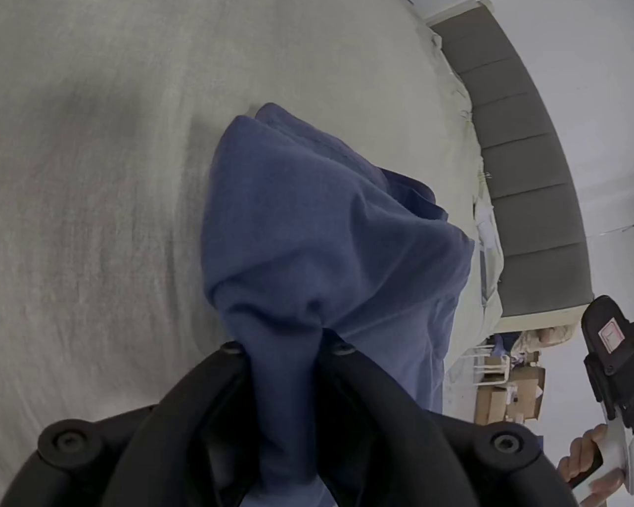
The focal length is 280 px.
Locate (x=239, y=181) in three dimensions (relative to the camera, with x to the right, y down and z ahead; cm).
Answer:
(-3.0, -2.7, 10.3)

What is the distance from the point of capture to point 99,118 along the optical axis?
0.070 m

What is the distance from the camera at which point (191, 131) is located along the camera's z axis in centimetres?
10.1

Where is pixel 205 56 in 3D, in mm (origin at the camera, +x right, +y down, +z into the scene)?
(-53, -94, 104)

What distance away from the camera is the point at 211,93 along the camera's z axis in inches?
4.25

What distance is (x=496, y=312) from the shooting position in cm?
64.5

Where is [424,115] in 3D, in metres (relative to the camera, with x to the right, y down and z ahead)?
(0.174, -0.209, 0.384)

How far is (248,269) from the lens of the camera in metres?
0.101

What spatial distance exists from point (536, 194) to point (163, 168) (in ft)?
2.816

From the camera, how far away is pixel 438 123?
1.463 feet

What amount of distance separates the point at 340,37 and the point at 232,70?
0.527 feet

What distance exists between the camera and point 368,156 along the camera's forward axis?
21.9 cm

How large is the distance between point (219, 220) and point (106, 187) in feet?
0.143

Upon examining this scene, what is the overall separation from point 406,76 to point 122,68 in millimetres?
406

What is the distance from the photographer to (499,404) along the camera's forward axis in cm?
319.9

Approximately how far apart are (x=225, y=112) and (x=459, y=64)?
1.039 meters

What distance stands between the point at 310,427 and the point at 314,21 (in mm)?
272

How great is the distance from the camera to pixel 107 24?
6.4 centimetres

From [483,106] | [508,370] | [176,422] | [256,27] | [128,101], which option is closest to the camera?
[176,422]

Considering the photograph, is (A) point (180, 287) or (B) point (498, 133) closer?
(A) point (180, 287)

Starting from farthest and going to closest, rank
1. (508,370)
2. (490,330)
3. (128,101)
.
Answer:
1. (508,370)
2. (490,330)
3. (128,101)

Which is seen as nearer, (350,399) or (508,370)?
(350,399)

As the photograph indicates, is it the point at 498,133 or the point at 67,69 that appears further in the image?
the point at 498,133
